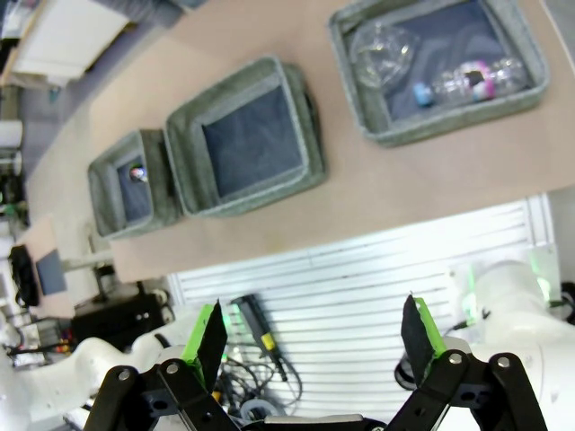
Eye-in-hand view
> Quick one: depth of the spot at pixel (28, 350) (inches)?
53.7
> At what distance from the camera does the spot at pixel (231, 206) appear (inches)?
22.5
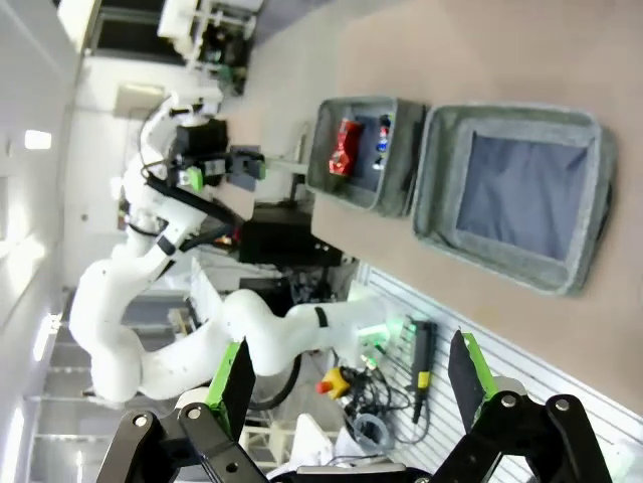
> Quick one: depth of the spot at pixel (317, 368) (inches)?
108.1
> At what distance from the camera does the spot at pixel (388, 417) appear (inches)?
36.2
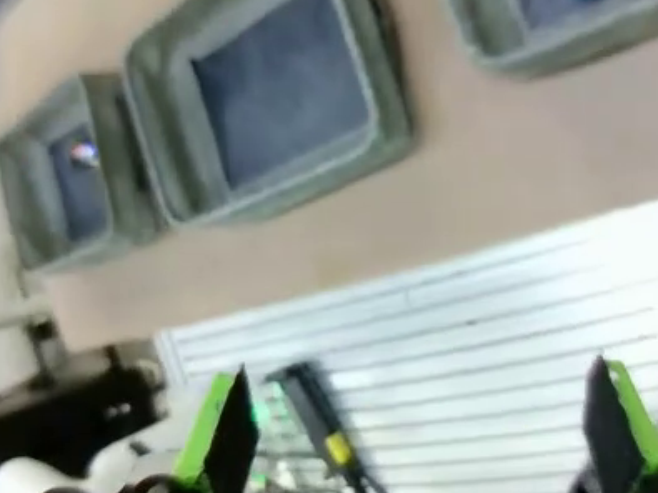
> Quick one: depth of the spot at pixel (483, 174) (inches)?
20.4
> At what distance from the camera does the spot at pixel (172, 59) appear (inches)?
26.8
